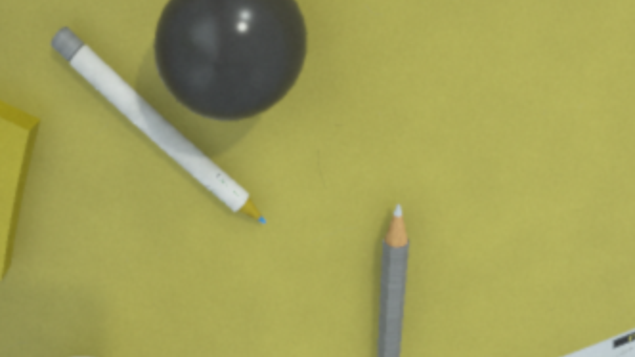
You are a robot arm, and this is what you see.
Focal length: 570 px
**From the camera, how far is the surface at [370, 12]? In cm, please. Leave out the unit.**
17.1

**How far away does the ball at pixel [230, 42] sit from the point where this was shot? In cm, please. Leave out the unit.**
13.3

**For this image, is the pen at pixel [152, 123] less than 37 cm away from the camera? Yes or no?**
yes

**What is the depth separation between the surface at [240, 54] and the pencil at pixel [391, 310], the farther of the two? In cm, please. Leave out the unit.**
8.2

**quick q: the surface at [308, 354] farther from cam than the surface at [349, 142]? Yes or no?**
yes

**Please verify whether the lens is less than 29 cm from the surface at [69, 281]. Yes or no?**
yes

